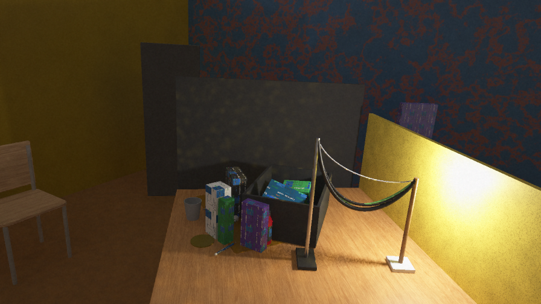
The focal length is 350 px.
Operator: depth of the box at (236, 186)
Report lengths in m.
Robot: 1.47 meters
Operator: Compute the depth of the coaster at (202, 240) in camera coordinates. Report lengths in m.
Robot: 1.32 meters
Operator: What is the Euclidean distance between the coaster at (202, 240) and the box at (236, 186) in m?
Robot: 0.27 meters
